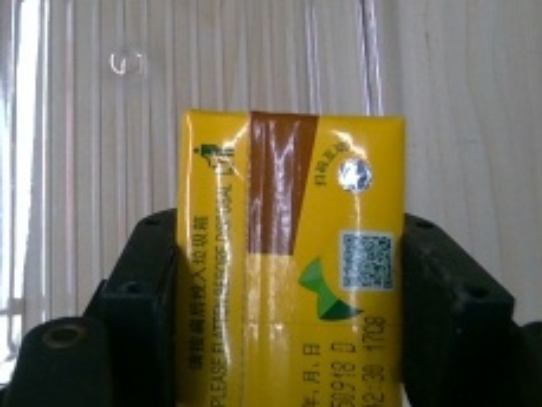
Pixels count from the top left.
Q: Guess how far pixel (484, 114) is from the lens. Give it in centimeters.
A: 22.5 centimeters.
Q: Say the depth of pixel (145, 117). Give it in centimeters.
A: 21.0 centimeters.
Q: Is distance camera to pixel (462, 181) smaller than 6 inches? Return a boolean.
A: False
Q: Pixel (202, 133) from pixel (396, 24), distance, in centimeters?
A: 17.8 centimeters.
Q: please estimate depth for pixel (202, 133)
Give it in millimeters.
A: 73 millimeters.
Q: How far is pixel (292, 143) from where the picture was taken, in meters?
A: 0.074 meters.
